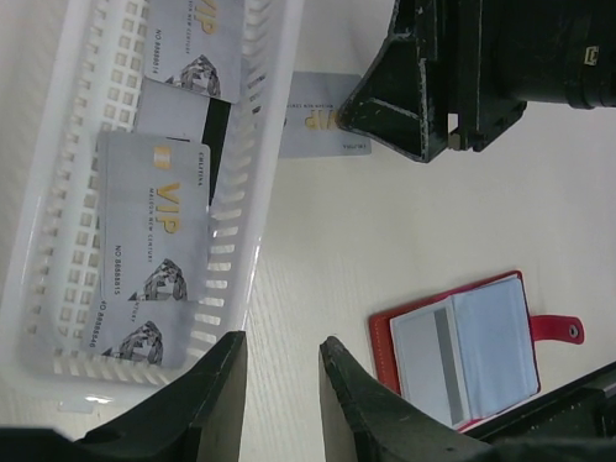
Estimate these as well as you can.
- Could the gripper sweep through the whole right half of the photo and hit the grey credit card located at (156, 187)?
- no
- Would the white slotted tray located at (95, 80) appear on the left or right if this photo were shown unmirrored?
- left
